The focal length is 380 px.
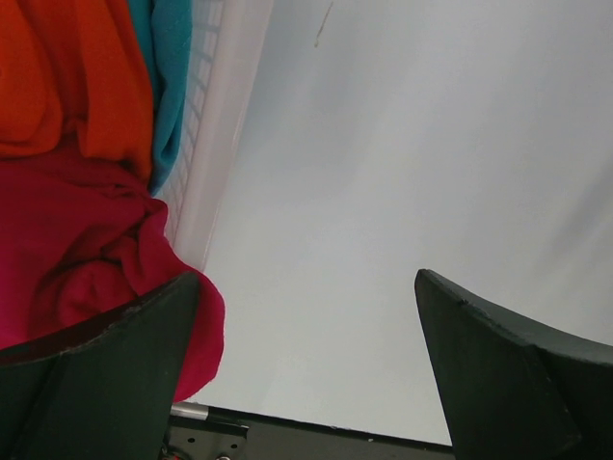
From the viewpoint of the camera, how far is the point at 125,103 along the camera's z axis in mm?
146

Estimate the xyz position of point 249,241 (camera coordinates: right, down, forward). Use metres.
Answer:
(-0.041, 0.008, 0.269)

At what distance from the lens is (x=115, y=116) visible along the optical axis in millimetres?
146

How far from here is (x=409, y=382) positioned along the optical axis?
36.6 centimetres

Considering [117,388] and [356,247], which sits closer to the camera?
[117,388]

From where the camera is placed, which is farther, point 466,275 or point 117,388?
point 466,275

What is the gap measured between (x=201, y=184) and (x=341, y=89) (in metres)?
0.134

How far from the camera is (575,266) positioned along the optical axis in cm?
33.6

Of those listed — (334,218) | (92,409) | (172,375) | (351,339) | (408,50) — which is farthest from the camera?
(351,339)

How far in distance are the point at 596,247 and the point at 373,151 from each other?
236 millimetres

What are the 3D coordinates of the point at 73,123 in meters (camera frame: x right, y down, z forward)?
(-0.092, -0.042, 0.149)

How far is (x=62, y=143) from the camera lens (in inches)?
5.97

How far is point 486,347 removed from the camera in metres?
0.089

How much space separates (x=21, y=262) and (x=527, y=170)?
0.315 m

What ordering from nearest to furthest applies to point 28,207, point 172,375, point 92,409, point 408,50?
point 92,409 < point 172,375 < point 28,207 < point 408,50

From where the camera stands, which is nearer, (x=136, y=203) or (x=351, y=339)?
(x=136, y=203)

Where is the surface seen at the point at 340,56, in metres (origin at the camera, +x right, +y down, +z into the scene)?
(0.020, -0.104, 0.225)

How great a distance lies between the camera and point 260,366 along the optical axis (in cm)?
32.5

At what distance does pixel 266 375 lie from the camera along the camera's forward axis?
330 mm

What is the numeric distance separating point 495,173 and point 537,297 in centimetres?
14.4

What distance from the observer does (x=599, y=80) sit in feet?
0.855

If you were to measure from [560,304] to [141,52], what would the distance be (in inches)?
15.62

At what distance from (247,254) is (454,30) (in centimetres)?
19.9
